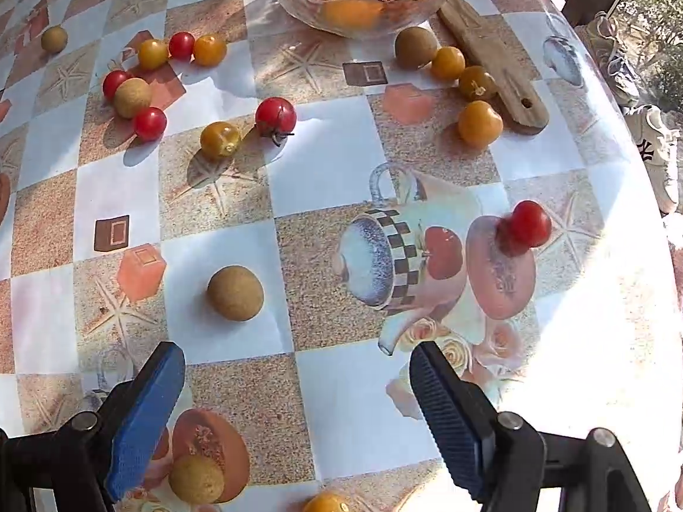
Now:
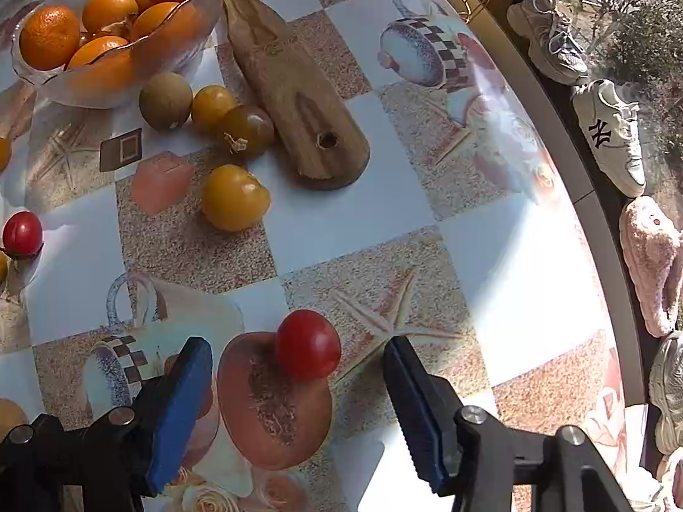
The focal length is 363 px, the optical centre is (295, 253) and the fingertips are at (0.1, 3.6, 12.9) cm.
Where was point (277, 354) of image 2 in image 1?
[509, 230]
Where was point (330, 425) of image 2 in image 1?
[534, 286]
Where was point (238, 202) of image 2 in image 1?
[487, 127]
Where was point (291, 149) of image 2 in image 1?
[505, 102]
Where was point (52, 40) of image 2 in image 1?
out of view
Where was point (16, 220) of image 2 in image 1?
[273, 102]
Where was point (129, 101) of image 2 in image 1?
[370, 39]
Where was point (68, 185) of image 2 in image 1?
[312, 89]
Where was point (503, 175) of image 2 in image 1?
[618, 149]
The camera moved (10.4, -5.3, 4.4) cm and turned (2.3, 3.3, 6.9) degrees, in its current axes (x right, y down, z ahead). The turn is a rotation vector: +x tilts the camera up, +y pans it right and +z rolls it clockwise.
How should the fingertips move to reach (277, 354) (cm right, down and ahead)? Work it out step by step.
In image 1: (509, 230)
Lens distortion: too large to triangulate
Depth ≈ 11.9 cm
Right of the camera = (x - centre x) · depth / focal length = (277 - 295) · 11.9 / 363 = -0.6 cm
Down from the camera = (y - centre y) · depth / focal length = (354 - 253) · 11.9 / 363 = 3.3 cm
Offset = (right, down, depth) - fingertips = (-0.6, 3.3, 11.9) - (0.1, 3.6, 12.9) = (-0.7, -0.3, -1.0) cm
Would the fingertips close on that exact spot? yes
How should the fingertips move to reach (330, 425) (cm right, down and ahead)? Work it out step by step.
In image 1: (534, 286)
Lens distortion: too large to triangulate
Depth ≈ 12.0 cm
Right of the camera ≈ 1.2 cm
Down from the camera ≈ 6.2 cm
Offset = (right, down, depth) - fingertips = (1.2, 6.2, 12.0) - (0.1, 3.6, 12.9) = (1.1, 2.6, -0.9) cm
Would the fingertips close on that exact spot? no
